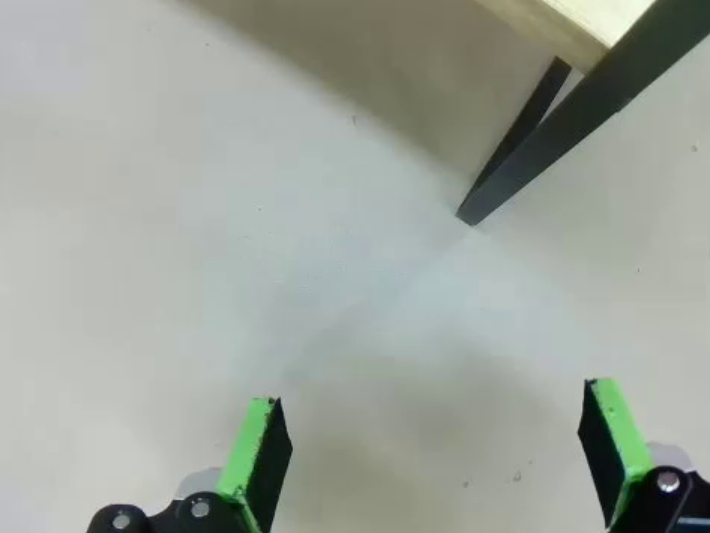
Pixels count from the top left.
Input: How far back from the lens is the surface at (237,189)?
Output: About 227 millimeters
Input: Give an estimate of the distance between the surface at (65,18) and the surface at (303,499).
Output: About 265 millimeters
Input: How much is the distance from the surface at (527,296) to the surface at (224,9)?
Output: About 191 millimeters
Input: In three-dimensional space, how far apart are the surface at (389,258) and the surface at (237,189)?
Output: About 70 millimeters
